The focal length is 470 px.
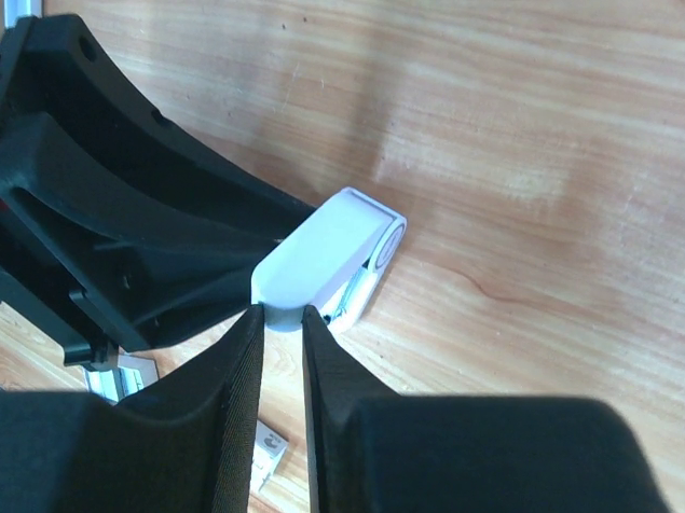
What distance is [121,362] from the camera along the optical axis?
28.4 centimetres

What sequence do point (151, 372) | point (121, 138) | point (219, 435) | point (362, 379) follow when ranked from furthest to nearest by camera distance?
point (151, 372)
point (121, 138)
point (362, 379)
point (219, 435)

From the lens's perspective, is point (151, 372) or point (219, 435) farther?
point (151, 372)

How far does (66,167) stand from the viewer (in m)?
0.108

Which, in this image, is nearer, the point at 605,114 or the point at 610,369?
the point at 605,114

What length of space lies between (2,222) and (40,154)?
31mm

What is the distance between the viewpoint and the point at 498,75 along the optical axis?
0.169m

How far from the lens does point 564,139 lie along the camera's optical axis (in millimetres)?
167

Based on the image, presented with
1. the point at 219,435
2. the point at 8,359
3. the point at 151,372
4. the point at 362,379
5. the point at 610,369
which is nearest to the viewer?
the point at 219,435

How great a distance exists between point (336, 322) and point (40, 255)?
124 mm

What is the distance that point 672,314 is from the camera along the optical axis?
169 millimetres

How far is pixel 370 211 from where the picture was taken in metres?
0.170

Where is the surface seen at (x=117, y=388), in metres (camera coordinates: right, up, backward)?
(-0.145, -0.085, -0.286)

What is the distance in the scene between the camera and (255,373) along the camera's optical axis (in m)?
0.111

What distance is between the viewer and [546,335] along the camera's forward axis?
0.616 feet

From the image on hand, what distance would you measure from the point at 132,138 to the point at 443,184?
4.59 inches

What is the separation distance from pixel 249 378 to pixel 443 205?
0.116m

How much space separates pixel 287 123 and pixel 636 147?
13.1 cm

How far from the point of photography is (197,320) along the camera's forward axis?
180mm

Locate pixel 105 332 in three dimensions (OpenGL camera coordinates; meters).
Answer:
(-0.085, -0.027, -0.158)

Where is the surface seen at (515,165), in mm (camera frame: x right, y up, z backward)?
(63, 33, -175)

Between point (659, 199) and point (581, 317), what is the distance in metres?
0.048
